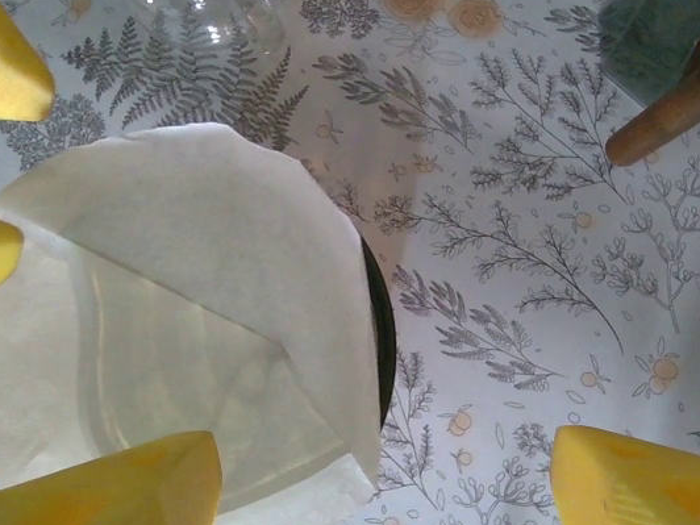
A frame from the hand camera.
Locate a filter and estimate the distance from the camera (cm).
(179,324), 14.2 centimetres
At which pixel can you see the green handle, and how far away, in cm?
I can't spot any green handle.
